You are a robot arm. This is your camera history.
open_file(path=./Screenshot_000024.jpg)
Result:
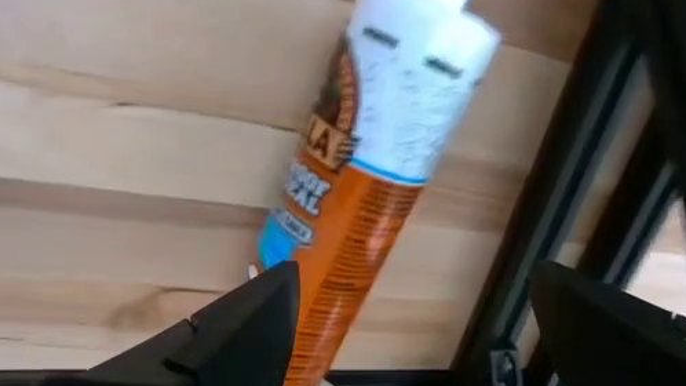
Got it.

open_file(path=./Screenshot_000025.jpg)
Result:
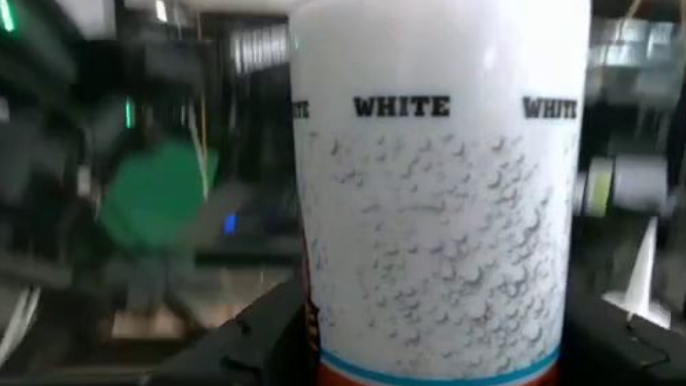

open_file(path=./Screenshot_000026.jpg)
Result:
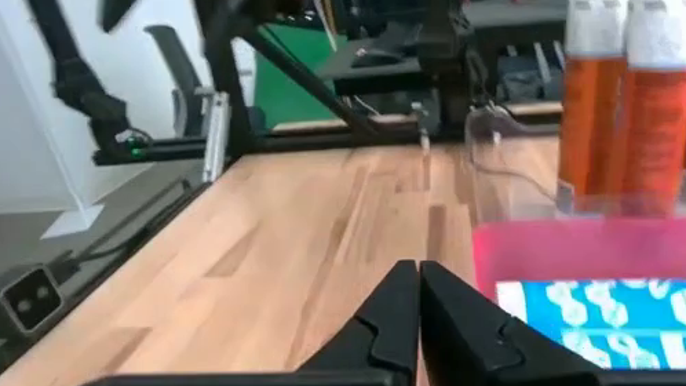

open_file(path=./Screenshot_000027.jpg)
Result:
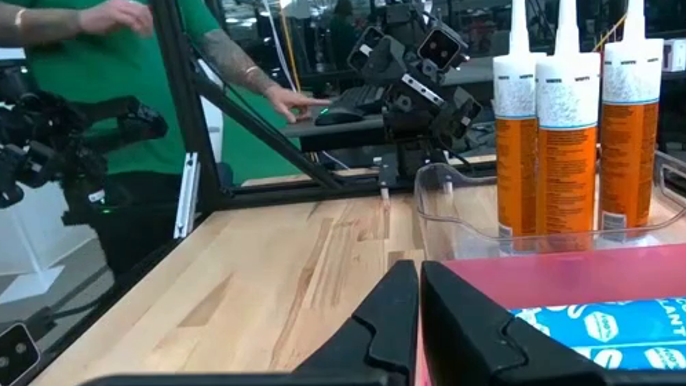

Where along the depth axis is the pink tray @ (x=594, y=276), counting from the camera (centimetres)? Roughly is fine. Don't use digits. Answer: thirty-four centimetres
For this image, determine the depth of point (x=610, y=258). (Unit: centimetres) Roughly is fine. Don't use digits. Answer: thirty-three centimetres
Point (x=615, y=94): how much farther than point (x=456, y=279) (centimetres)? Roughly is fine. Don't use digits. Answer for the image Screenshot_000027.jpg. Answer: thirty-one centimetres
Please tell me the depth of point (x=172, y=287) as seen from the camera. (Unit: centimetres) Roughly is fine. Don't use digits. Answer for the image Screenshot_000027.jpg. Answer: fifty-four centimetres
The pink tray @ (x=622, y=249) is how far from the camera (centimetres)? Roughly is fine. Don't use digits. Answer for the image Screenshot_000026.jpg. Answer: twenty-nine centimetres
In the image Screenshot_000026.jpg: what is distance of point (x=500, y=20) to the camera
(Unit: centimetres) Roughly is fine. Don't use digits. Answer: ninety-three centimetres
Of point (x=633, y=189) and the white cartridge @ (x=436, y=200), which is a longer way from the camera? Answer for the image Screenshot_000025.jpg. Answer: point (x=633, y=189)
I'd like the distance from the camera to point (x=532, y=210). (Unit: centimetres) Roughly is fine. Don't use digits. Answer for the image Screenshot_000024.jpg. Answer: twenty-one centimetres
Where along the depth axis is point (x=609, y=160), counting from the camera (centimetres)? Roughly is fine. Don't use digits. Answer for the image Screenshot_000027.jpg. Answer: forty-two centimetres
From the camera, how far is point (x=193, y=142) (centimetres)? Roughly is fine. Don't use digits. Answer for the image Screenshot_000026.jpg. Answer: eighty centimetres
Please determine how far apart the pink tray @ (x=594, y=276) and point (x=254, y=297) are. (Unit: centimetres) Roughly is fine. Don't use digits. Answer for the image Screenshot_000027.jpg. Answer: thirty-three centimetres
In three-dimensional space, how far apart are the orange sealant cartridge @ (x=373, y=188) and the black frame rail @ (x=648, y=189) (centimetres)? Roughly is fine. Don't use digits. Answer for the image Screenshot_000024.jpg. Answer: fifteen centimetres
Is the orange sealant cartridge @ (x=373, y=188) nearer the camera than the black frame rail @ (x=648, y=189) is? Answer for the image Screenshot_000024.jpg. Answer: yes
